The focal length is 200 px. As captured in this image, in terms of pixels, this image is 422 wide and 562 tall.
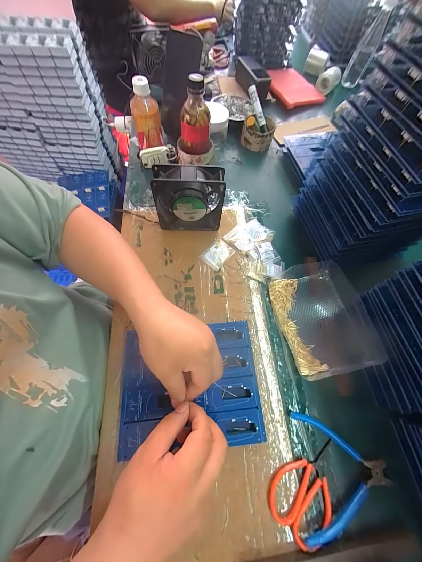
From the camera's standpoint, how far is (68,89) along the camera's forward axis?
531mm

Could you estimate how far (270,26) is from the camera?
24.99 inches

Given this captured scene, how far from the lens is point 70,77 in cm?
51.6

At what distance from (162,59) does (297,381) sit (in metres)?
0.890

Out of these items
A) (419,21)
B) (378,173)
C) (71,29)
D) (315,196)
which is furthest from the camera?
(71,29)

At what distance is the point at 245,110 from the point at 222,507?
2.652 feet

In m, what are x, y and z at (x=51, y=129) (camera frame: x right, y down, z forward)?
(-0.481, -0.459, 0.612)

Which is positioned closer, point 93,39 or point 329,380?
point 329,380

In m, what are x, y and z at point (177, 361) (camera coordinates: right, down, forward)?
(-0.036, 0.084, 0.213)

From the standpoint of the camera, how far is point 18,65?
0.489 meters

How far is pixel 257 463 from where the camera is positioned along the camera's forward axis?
10.79 inches

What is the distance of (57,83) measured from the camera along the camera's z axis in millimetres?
521

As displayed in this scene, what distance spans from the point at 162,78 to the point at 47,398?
0.787m

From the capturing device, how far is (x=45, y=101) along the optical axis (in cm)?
55.4

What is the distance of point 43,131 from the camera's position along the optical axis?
619 millimetres

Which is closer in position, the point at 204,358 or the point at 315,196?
the point at 204,358

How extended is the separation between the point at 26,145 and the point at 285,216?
824 mm

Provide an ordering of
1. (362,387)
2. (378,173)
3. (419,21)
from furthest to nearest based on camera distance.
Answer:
(362,387)
(378,173)
(419,21)

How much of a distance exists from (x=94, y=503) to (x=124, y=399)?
0.114 metres

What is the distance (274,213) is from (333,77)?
21.50 inches

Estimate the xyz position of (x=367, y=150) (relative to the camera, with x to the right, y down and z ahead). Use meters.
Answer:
(0.213, -0.177, 0.276)

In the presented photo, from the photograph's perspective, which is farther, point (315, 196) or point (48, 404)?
point (315, 196)

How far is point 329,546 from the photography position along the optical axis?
0.242 meters
